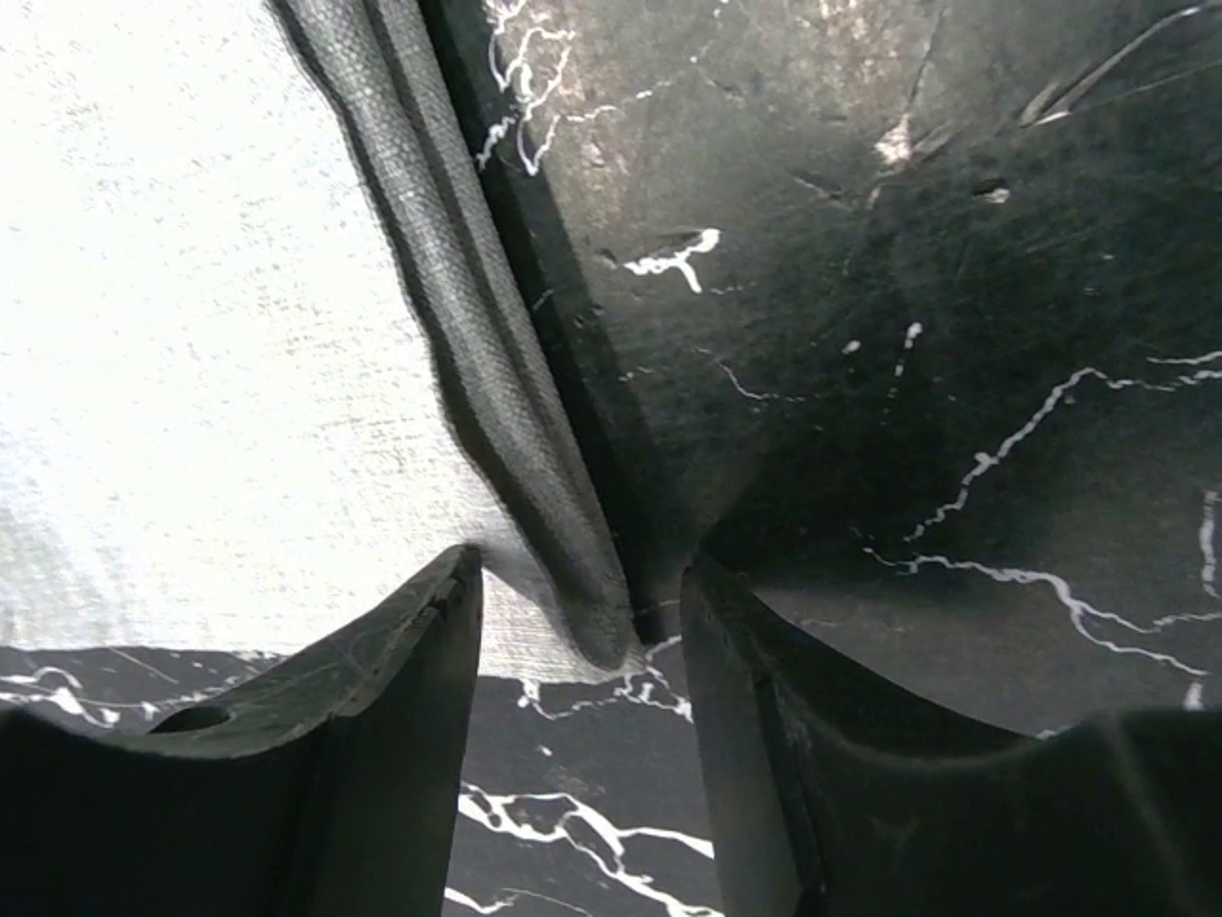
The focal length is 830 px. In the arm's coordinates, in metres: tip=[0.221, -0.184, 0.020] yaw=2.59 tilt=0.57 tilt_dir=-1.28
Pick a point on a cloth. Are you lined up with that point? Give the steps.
Cloth: pixel (153, 295)
Spot straight below the gripper: (585, 556)
Gap right in the image ~ -0.108 m
Gap up in the image ~ 0.033 m
Image right, in the arm's axes = (cos(yaw), sin(yaw)) = (cos(2.59), sin(2.59)) = (-0.852, 0.524)
Image up, in the arm's axes = (-sin(yaw), cos(yaw)) = (-0.524, -0.852)
Move = gap right * image right + gap up * image up = -0.108 * (-0.852, 0.524) + 0.033 * (-0.524, -0.852) = (0.075, -0.085) m
Target = tip + move = (0.221, -0.184) + (0.075, -0.085) = (0.296, -0.269) m
Length of the move = sqrt(0.075**2 + (-0.085)**2) = 0.113 m
Lined up (within 0.02 m)? 0.113 >= 0.02, so no
